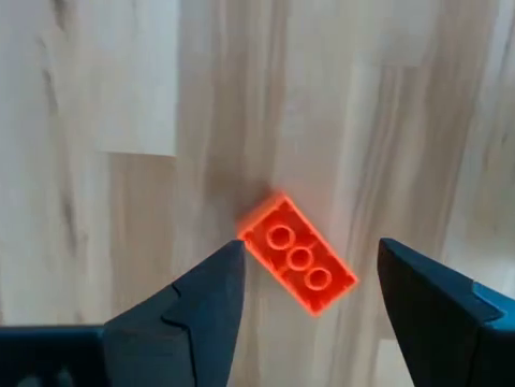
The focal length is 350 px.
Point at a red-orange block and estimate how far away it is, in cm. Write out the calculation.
Position in the image: (296, 267)
Opposite edges: (272, 274), (319, 233)
Span in pixels = √((319 − 272)² + (274 − 233)²) = 62 px
Real span ≈ 3.1 cm
Depth = focal length × real span / span in pixels = 350 × 3.1 / 62 = 17.5 cm
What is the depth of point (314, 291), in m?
0.182
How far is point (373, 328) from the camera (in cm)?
22.3
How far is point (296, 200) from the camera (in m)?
0.194
